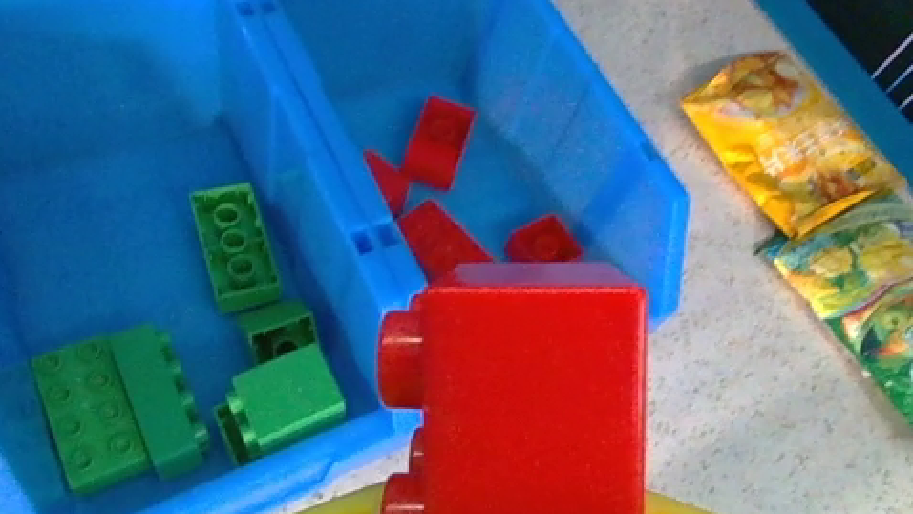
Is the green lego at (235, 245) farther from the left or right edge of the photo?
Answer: Right.
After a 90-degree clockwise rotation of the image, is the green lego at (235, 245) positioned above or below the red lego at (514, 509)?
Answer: Above.
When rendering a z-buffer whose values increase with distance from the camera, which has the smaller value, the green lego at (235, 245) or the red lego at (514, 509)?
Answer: The red lego.
